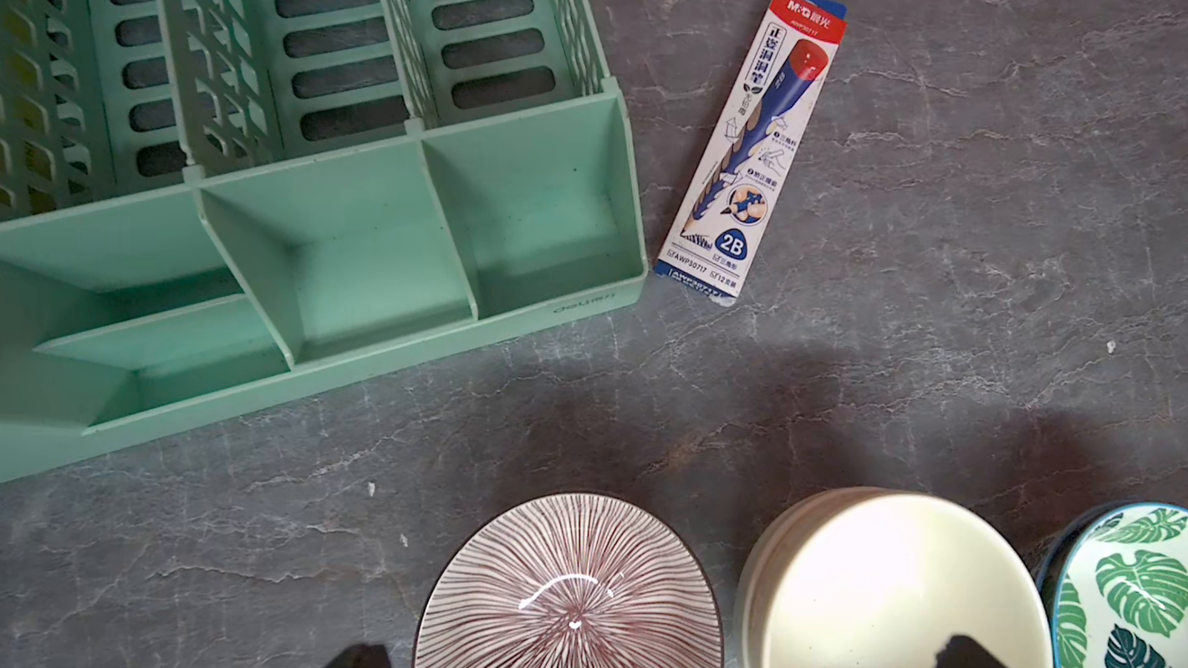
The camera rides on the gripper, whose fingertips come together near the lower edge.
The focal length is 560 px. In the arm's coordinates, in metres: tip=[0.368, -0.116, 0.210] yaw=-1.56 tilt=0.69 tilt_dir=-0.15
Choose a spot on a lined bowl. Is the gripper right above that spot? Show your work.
Lined bowl: at (567, 659)
Where the gripper would land: (614, 549)
Gap right in the picture ~ -0.020 m
Gap up in the picture ~ -0.045 m
Picture right, in the arm's axes = (cos(yaw), sin(yaw)) = (cos(-1.56), sin(-1.56)) = (0.011, -1.000)
Picture up, in the arm's axes = (-sin(yaw), cos(yaw)) = (1.000, 0.011)
Move = gap right * picture right + gap up * picture up = -0.020 * (0.011, -1.000) + (-0.045) * (1.000, 0.011) = (-0.045, 0.020) m
New position = tip + move = (0.368, -0.116) + (-0.045, 0.020) = (0.323, -0.096) m
Length of the move = sqrt((-0.045)**2 + 0.020**2) = 0.049 m
Lined up (within 0.02 m)? 0.049 >= 0.02, so no
